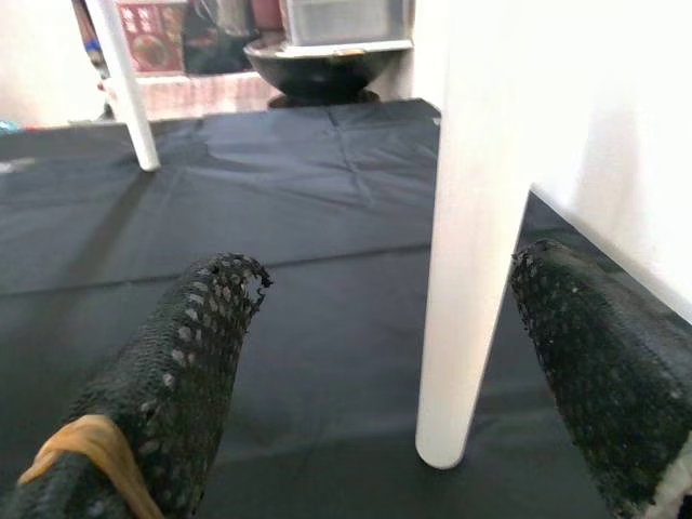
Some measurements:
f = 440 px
- spatial distance the spot at 616,327 to the spot at 604,72 (centimetres): 43.6
- shallower of the spot at 367,72 and the spot at 646,269: spot at 646,269
- the spot at 604,72 distance from lens (centimetres): 40.9
- the spot at 349,81 to the spot at 367,72 dist (centimetres): 4.5
- farther object (the spot at 349,81 | the spot at 351,191): spot at 349,81
- the spot at 616,327 distance from viewpoint (centimetres): 6.7
- measured depth of the spot at 155,284 (centimetres): 40.8
- the spot at 155,284 to the spot at 351,191 dist (centimetres): 25.5
